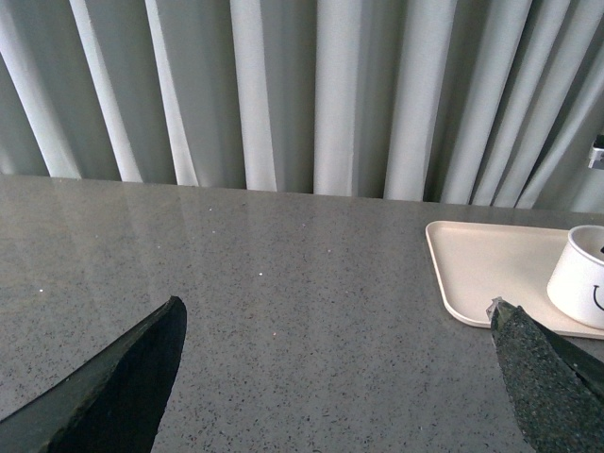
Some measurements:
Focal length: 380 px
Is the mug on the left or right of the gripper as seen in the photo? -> right
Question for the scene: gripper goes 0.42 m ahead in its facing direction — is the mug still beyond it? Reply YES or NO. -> NO
